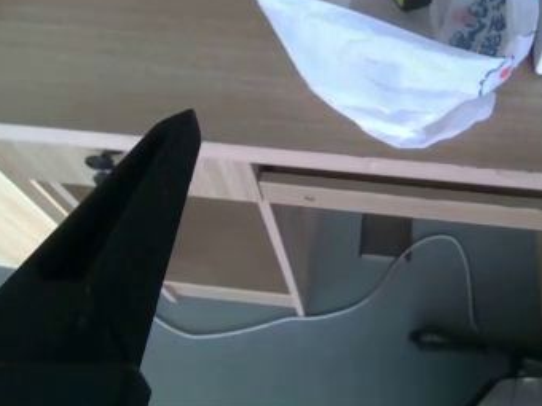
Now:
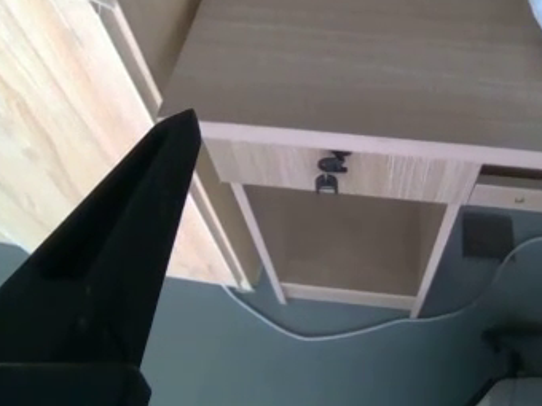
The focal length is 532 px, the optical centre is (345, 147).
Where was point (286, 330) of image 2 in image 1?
[173, 327]
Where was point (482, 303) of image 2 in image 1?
[371, 301]
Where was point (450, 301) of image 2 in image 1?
[340, 299]
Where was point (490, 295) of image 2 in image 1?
[380, 293]
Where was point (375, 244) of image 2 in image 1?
[259, 242]
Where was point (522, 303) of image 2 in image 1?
[411, 301]
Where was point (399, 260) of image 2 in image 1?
hidden
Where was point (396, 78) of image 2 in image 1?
[159, 77]
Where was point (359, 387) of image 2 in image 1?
[239, 385]
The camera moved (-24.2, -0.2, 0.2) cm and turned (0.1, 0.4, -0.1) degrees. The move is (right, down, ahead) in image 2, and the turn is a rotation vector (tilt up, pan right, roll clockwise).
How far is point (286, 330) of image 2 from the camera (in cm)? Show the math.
Match in image 1: (173, 327)
Lens distortion: small
Without the rotation = (173, 327) rotated by (-0.1, -0.4, 0.1) degrees = (168, 328)
Parallax in x = 168 - 286 = -118 px
Pixels from centre = 168 - 345 = -177 px
Depth = (focal length · move right - pixels from centre · move ahead) / parallax = (532 · (-24.2) - (-177) · 0.2) / (-118) = (-12874.4 - (-35.4)) / (-118) = -12839 / (-118) = 108.8 cm
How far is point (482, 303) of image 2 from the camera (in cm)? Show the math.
Match in image 1: (371, 301)
Lens distortion: small
Without the rotation = (371, 301) rotated by (-0.1, -0.4, 0.1) degrees = (367, 302)
Parallax in x = 367 - 482 = -115 px
Pixels from centre = 367 - 345 = 22 px
Depth = (focal length · move right - pixels from centre · move ahead) / parallax = (532 · (-24.2) - 22 · 0.2) / (-115) = (-12874.4 - 4.4) / (-115) = -12878.8 / (-115) = 112.0 cm
